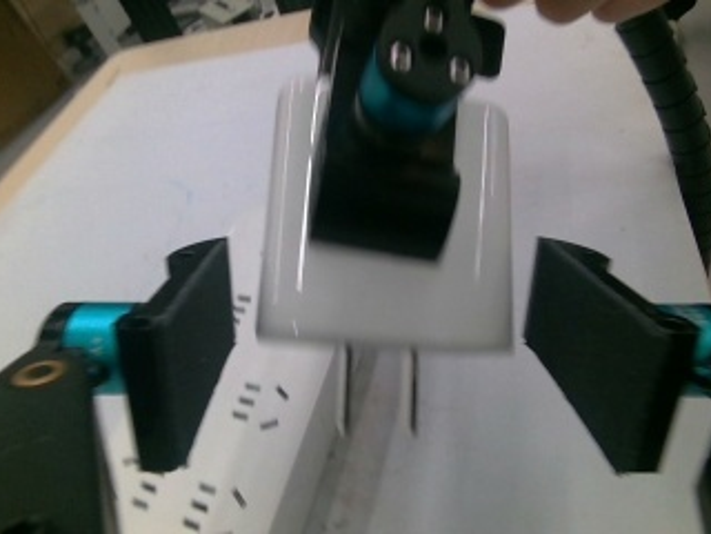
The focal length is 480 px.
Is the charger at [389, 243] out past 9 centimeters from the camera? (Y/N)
Y
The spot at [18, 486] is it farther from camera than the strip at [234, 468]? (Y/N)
N
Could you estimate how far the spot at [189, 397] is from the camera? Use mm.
86 millimeters
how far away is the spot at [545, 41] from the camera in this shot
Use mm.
357 millimeters
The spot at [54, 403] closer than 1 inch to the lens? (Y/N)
N
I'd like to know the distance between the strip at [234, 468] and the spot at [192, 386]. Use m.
0.111 meters
